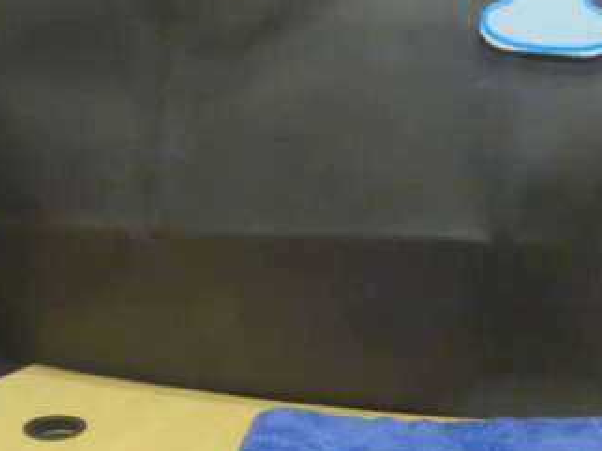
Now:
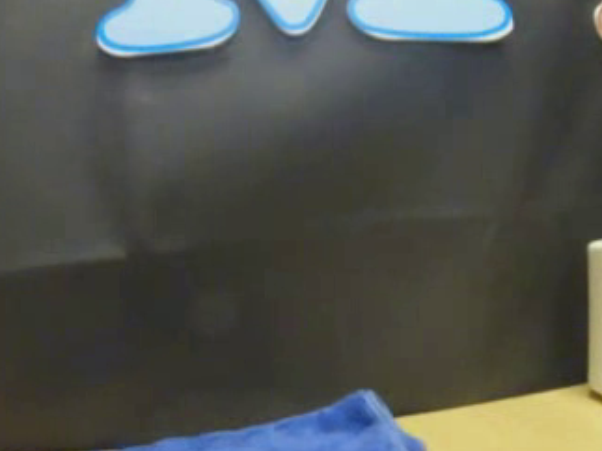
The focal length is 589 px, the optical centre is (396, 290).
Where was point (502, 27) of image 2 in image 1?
out of view
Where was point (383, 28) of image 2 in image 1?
out of view
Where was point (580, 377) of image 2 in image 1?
out of view
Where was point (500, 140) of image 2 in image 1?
out of view
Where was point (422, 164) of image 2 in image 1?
out of view
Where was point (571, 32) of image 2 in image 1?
out of view
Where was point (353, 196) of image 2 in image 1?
out of view
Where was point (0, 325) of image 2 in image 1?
[344, 286]
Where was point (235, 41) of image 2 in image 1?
out of view
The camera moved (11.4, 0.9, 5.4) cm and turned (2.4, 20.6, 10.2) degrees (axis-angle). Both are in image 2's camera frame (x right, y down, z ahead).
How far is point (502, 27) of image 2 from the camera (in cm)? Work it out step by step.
Same point in image 1: out of view, so can't triangulate
Depth ~ 51.7 cm
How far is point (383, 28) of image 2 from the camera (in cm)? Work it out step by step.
Same point in image 1: out of view, so can't triangulate
Depth ~ 49.2 cm
